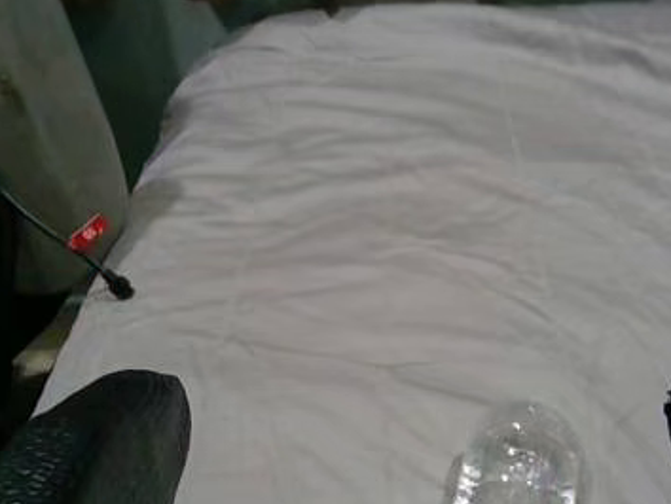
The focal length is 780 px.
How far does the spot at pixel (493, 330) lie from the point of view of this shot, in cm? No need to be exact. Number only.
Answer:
48
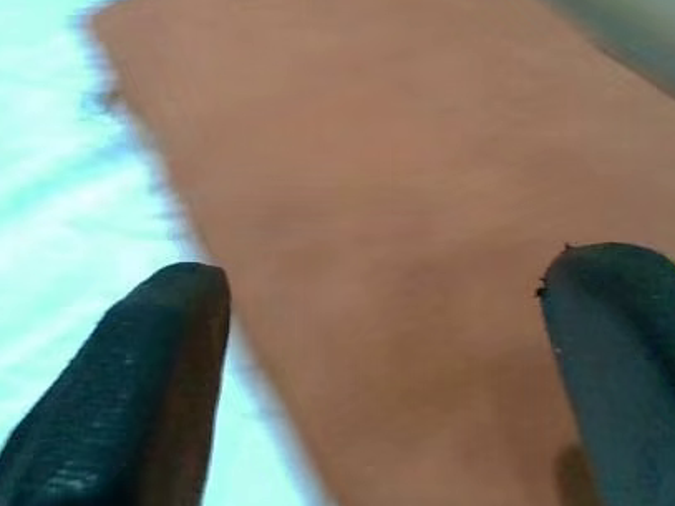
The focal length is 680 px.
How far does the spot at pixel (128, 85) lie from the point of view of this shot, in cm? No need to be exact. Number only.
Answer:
33
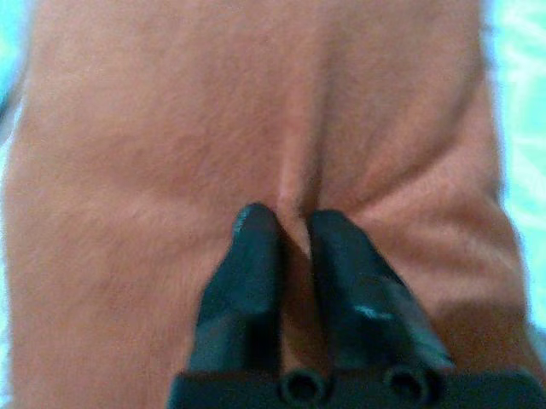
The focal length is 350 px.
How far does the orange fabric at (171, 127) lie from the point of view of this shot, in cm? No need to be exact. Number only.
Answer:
10
